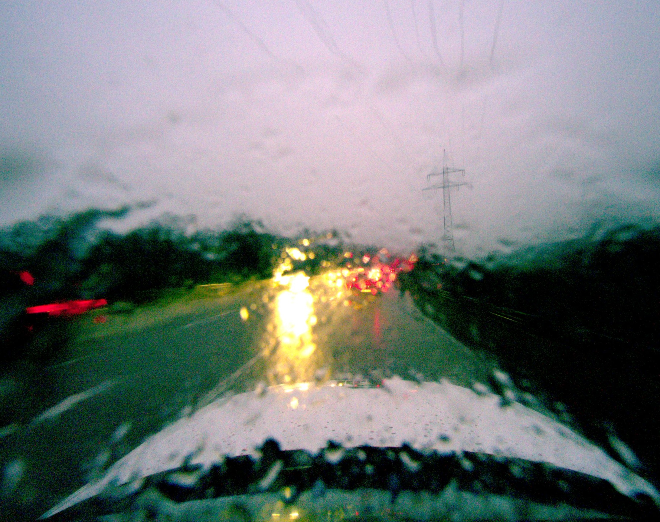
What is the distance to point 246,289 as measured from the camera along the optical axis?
24.0m

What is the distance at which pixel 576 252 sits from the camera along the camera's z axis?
9.85 m

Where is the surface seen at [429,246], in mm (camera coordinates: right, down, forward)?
(6795, -1011, 19395)

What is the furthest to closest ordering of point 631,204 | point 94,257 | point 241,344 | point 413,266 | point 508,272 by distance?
1. point 94,257
2. point 413,266
3. point 508,272
4. point 631,204
5. point 241,344

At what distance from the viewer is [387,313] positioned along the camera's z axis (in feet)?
31.7

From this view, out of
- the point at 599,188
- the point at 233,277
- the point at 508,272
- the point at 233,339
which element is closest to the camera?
the point at 233,339

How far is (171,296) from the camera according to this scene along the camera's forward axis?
17103 mm

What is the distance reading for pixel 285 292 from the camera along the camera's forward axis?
26.4 m

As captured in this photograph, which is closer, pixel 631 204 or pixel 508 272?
pixel 631 204

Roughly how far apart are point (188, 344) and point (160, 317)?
179 inches

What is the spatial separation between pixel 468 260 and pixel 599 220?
30.7 feet

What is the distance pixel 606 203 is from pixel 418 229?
36.3 feet

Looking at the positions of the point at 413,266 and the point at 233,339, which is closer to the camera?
the point at 233,339

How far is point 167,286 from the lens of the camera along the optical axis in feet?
53.5

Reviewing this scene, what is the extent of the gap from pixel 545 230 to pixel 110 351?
45.0 ft

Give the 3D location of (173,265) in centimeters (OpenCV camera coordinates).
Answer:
(-848, 28, 1691)

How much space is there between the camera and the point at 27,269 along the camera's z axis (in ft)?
33.9

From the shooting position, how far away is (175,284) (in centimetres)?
1681

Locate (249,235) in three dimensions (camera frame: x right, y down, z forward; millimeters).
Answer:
(-10071, -3146, 38628)

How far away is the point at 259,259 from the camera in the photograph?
4000 centimetres

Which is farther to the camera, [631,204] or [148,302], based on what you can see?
[148,302]

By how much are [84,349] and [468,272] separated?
696 inches

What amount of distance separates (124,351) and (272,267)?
2599 cm
